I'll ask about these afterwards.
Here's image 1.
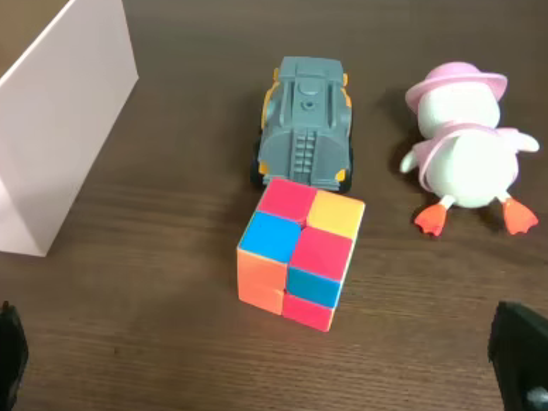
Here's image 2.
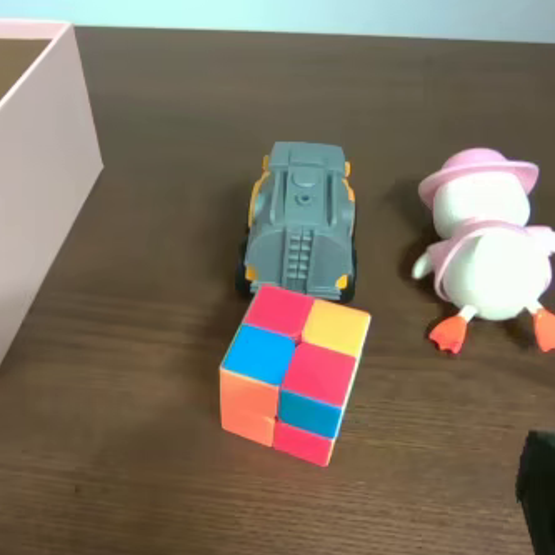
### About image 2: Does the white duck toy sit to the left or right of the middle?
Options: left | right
right

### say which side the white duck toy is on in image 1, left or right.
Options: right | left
right

